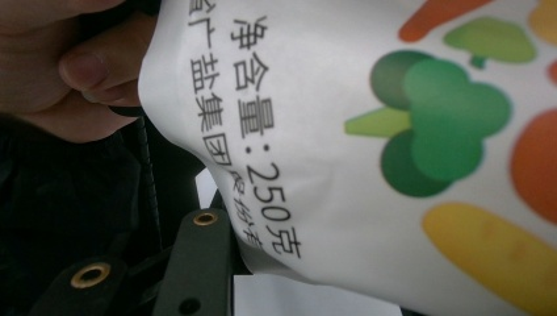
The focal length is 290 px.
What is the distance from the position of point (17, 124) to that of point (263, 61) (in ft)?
0.392

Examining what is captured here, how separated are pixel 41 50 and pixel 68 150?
0.172 ft

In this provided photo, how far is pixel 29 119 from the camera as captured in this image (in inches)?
4.64

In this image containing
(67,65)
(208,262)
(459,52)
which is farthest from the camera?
(67,65)

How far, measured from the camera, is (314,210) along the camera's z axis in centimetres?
6.1

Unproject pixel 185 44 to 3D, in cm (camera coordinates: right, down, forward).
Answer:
(-2.1, -2.6, 6.6)

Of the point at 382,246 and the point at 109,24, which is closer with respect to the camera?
the point at 382,246

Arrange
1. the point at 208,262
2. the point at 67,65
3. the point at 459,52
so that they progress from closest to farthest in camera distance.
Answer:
the point at 459,52
the point at 208,262
the point at 67,65

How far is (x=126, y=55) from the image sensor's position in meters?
0.104

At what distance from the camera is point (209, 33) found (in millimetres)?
63

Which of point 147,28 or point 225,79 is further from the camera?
point 147,28

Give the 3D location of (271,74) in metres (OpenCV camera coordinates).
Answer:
(-0.001, -0.017, 0.057)

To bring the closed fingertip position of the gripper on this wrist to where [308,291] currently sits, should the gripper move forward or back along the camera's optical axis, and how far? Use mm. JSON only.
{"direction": "forward", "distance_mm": 84}

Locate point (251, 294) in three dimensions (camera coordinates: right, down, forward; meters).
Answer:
(-0.021, 0.106, 0.222)

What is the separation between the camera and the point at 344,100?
5.3 centimetres

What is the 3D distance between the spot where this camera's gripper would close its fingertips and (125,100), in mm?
79

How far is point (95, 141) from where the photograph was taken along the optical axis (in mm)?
143

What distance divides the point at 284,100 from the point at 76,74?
88mm

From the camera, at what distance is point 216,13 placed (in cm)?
6.2

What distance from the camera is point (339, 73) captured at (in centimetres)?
5.3

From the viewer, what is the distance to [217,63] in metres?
0.062

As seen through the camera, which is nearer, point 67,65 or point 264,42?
point 264,42

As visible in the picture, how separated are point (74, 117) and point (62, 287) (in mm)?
93

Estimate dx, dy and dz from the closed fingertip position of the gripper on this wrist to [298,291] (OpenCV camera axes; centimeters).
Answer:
(0.6, 8.7, 8.8)

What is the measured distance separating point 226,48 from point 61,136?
0.113 metres

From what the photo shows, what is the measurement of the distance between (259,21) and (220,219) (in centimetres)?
5.3

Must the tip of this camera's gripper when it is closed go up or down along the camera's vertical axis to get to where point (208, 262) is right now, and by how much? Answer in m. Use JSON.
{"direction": "down", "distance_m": 0.018}
